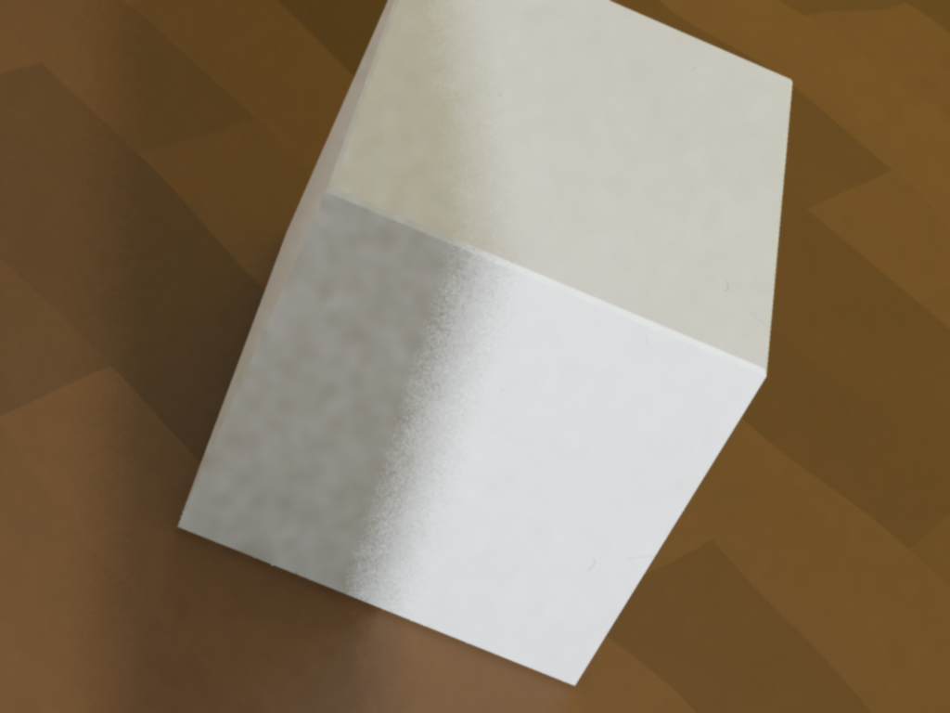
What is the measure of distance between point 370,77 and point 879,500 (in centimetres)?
18.2

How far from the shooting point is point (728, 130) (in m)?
0.499

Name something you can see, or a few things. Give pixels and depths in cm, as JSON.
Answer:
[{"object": "box", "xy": [507, 321], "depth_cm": 44.5}]

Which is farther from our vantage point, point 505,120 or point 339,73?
point 339,73

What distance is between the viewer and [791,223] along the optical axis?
0.654 m

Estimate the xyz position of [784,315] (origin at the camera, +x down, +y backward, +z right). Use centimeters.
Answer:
(-1.0, -62.1, 7.6)

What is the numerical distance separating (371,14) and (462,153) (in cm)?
20.2

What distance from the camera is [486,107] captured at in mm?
472

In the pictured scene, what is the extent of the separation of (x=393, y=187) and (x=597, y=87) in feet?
0.222

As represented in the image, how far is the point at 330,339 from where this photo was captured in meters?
0.453

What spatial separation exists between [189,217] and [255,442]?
0.103 metres

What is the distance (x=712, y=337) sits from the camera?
0.445 metres

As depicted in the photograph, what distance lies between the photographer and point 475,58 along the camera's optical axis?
483 mm

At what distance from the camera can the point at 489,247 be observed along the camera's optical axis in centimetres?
43.9

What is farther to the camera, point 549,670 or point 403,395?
point 549,670

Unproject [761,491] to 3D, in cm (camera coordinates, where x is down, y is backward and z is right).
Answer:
(3.0, -56.5, 6.4)

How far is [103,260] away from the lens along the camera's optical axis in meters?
0.537
